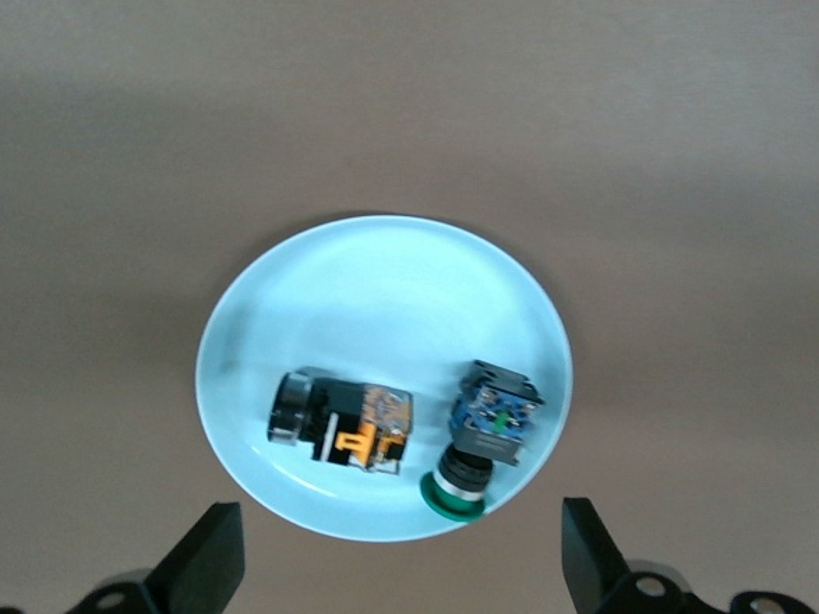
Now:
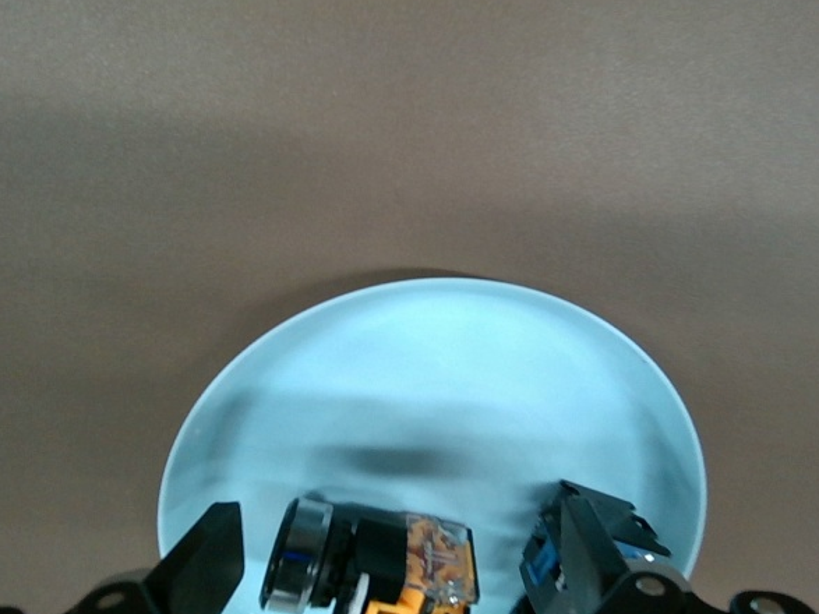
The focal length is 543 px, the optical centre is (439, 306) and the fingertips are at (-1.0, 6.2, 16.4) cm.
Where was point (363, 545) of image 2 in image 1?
[333, 398]
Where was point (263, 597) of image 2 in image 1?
[268, 433]
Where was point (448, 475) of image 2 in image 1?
[395, 357]
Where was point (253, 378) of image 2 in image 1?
[253, 291]
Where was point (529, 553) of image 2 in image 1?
[453, 411]
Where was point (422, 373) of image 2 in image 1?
[372, 284]
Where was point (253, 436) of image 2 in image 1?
[256, 332]
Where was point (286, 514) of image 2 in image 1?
[281, 382]
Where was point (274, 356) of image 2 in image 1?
[267, 274]
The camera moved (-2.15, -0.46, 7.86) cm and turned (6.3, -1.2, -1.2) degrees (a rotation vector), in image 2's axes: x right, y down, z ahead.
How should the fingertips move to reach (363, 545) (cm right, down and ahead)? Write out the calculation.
In image 1: (333, 398)
Lens distortion: small
With the camera's turn undone = (333, 398) rotated by (-6.3, 1.2, 1.2) degrees = (340, 458)
Disparity in y = 458 − 545 = -87 px
Pixels from centre = 458 − 306 = 152 px
Depth = (focal length × move down − pixels from centre × move ahead) / disparity = (543 × (-0.46) − 152 × 7.86) / (-87) = (-249.78 − 1194.72) / (-87) = -1444.5 / (-87) = 16.6 cm
Right of the camera = (x − centre x) × depth / focal length = (363 − 439) × 16.6 / 543 = -2.3 cm
Down from the camera = (y − centre y) × depth / focal length = (545 − 306) × 16.6 / 543 = 7.3 cm
From the fingertips = (right, down, depth) − fingertips = (-2.3, 7.3, 16.6) − (-1.0, 6.2, 16.4) = (-1.3, 1.1, 0.2) cm
Would the fingertips close on that exact spot? maybe
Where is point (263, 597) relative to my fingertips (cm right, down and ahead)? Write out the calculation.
In image 1: (268, 433)
Lens distortion: small
With the camera's turn undone = (268, 433) rotated by (-6.3, 1.2, 1.2) degrees = (272, 493)
Disparity in y = 493 − 597 = -104 px
Pixels from centre = 493 − 306 = 187 px
Depth = (focal length × move down − pixels from centre × move ahead) / disparity = (543 × (-0.46) − 187 × 7.86) / (-104) = (-249.78 − 1469.82) / (-104) = -1719.6 / (-104) = 16.5 cm
Right of the camera ≈ -5.4 cm
Down from the camera ≈ 9.0 cm
From the fingertips = (right, down, depth) − fingertips = (-5.4, 9.0, 16.5) − (-1.0, 6.2, 16.4) = (-4.4, 2.8, 0.1) cm
Would the fingertips close on that exact spot? no
